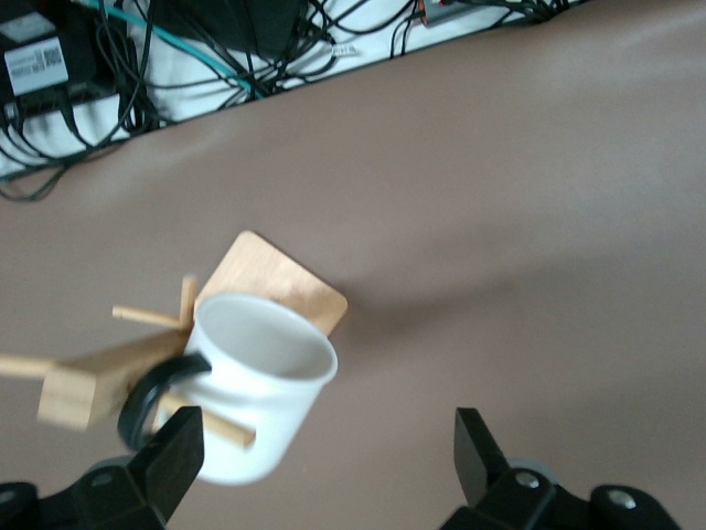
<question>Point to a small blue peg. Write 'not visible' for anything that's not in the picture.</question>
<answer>not visible</answer>
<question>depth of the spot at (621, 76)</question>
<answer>50.8 centimetres</answer>
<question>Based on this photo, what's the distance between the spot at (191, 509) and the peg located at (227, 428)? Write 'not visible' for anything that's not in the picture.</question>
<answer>43.8 centimetres</answer>
